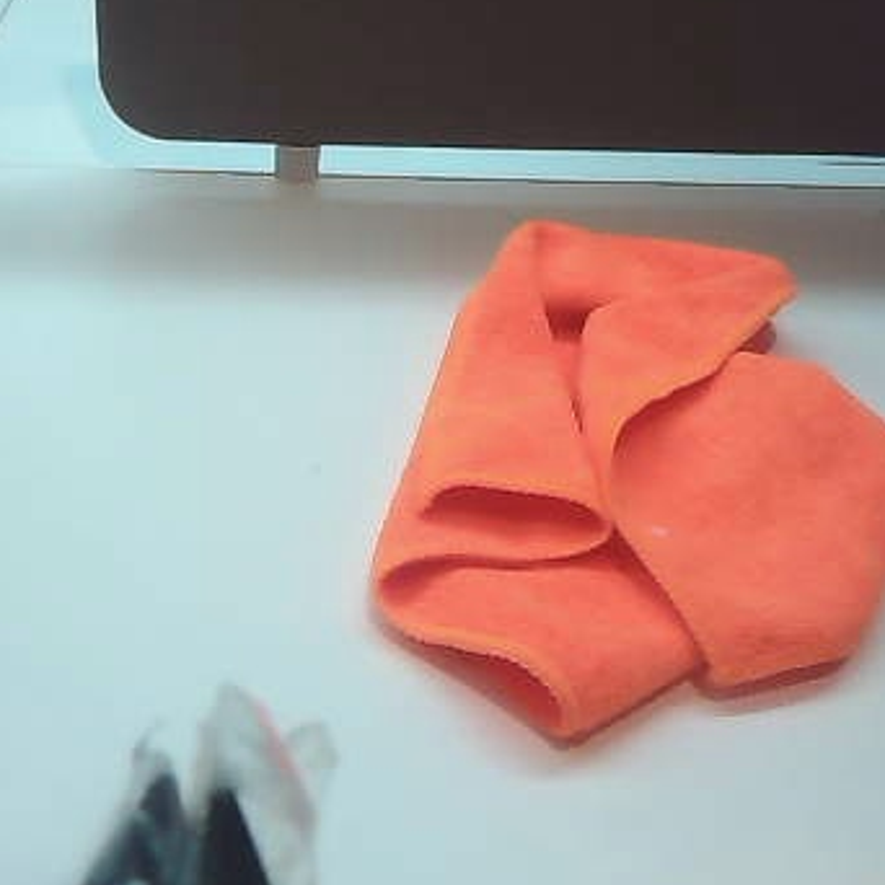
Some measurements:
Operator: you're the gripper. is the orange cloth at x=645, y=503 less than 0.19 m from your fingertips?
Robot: no
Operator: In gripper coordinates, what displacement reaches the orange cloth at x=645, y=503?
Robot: right 0.113 m, down 0.135 m, forward 0.231 m
